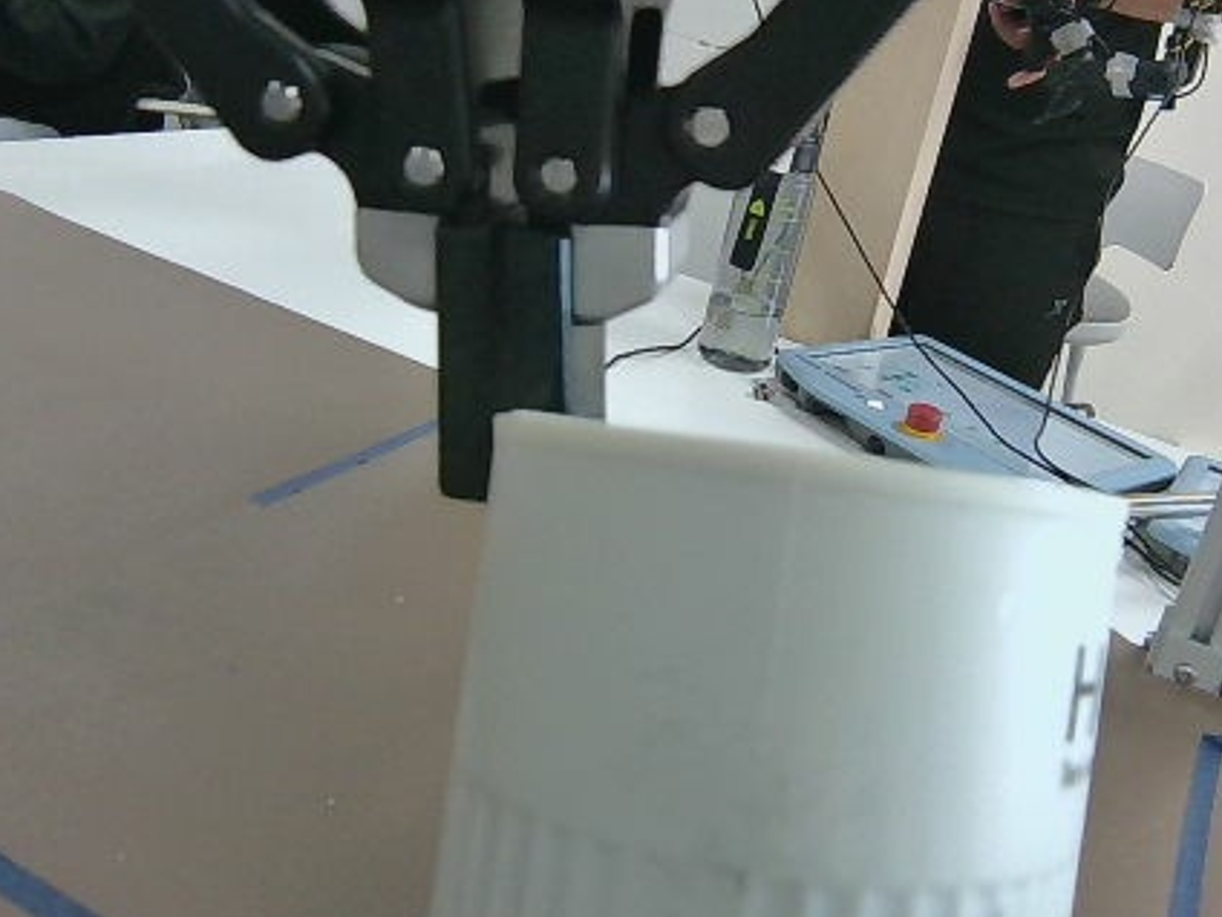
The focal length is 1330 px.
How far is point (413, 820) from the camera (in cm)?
41.4
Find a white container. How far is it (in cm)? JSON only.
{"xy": [779, 716], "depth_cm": 11.0}
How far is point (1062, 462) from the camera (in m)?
1.069
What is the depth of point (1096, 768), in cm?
53.1
